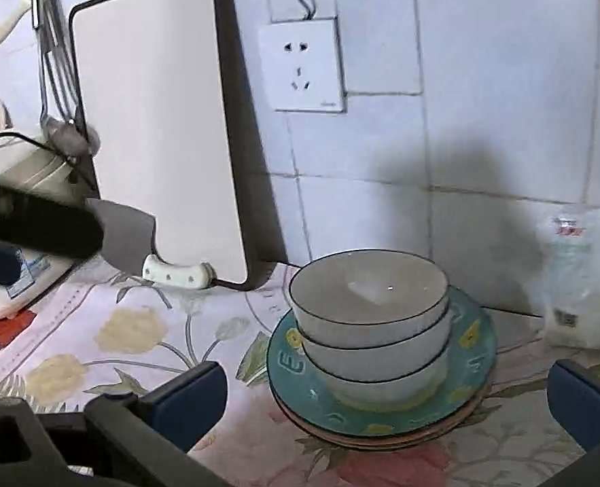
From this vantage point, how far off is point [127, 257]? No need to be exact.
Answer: 68 centimetres
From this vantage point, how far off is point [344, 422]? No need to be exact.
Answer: 36 centimetres
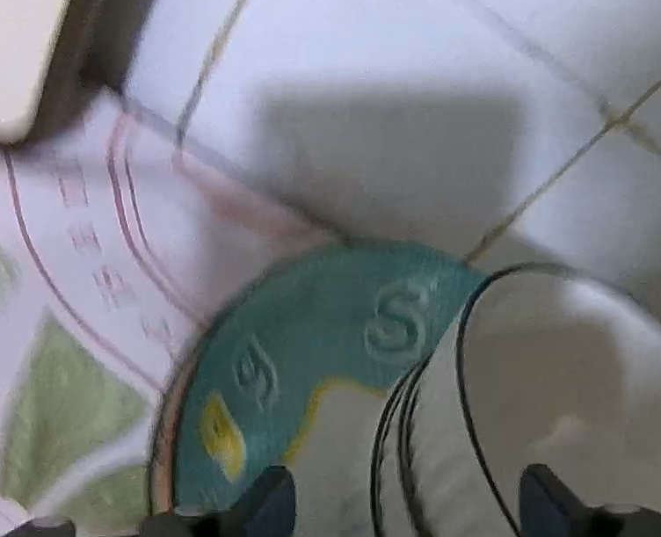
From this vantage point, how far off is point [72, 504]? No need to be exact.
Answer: 20 centimetres
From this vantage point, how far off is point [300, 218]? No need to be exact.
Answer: 32 centimetres
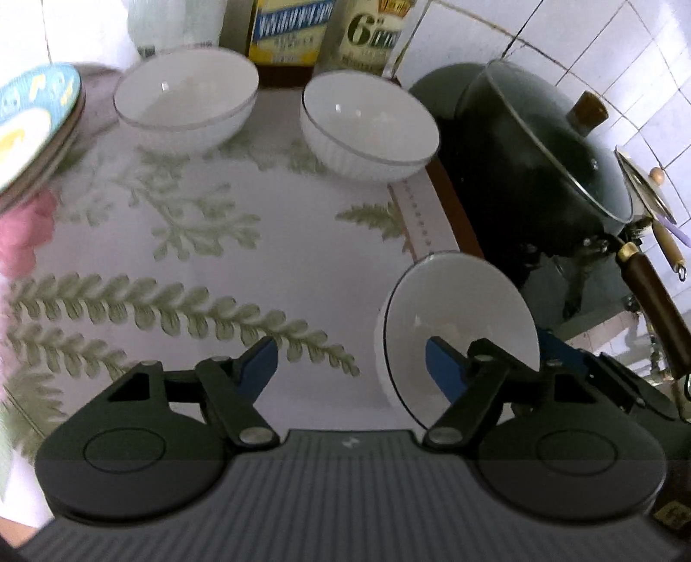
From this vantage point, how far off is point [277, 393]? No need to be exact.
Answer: 19 centimetres
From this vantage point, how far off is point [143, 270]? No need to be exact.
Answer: 19 centimetres
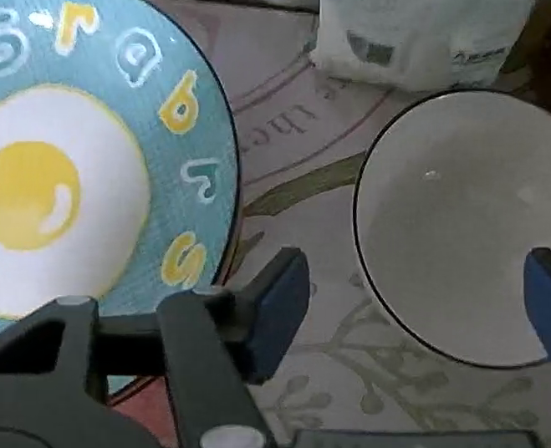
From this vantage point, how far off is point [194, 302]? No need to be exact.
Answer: 10 centimetres
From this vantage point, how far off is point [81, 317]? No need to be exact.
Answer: 10 centimetres
